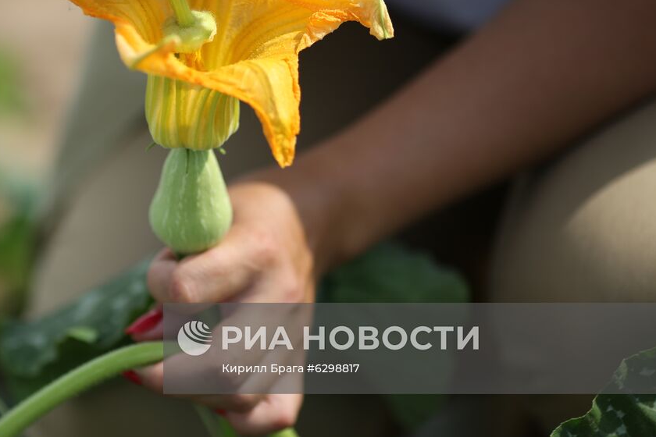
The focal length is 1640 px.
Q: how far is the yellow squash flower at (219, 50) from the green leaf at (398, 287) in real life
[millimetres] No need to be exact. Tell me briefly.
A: About 194 millimetres apart.
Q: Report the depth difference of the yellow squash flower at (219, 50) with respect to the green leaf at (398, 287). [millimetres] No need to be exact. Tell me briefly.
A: Something like -144 millimetres.
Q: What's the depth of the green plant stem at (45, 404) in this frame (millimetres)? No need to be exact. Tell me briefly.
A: 619 millimetres.
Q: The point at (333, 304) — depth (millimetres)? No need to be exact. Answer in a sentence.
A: The camera is 724 millimetres from the point at (333, 304).
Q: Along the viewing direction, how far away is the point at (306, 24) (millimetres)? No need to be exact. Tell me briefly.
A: Maybe 559 millimetres.
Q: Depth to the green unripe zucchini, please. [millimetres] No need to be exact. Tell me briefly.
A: Estimated at 592 millimetres.
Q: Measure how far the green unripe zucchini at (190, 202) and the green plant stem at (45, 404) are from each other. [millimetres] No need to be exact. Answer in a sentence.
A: The distance is about 99 millimetres.
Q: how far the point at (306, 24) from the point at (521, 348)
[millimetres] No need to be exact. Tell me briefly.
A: Around 252 millimetres.
